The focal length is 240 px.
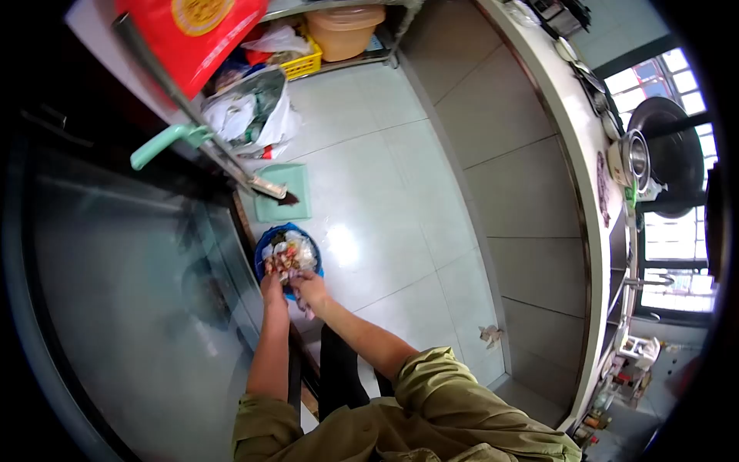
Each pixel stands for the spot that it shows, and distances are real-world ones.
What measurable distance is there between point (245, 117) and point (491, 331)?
5.815 feet

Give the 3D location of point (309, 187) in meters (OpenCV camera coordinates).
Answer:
(-0.240, -0.163, 1.065)

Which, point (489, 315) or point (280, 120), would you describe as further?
point (489, 315)

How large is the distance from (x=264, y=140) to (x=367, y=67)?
740 mm

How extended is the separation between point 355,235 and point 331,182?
0.268 m

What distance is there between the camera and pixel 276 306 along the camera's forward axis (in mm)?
420

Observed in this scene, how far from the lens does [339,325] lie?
0.383 meters

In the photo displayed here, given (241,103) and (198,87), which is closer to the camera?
(198,87)

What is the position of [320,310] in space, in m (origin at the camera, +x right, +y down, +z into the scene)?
(-0.076, 0.162, 0.412)

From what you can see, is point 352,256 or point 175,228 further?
point 352,256

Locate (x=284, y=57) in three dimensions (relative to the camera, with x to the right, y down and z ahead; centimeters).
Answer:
(-35.7, -76.5, 86.0)

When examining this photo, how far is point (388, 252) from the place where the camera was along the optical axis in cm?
114.3

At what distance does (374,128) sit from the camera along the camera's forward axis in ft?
3.630

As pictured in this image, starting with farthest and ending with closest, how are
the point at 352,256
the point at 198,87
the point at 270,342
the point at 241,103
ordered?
the point at 352,256 > the point at 241,103 > the point at 198,87 > the point at 270,342

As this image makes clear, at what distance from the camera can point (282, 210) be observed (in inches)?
40.64

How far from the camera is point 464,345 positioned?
1249 mm

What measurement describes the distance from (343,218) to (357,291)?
36.7 centimetres

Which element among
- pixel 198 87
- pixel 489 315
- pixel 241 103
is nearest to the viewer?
pixel 198 87

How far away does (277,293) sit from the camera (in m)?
0.441

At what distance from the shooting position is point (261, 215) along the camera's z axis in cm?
98.7

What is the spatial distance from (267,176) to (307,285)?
714 mm

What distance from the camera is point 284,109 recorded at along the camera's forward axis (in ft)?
2.823

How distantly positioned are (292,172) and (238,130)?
1.055ft
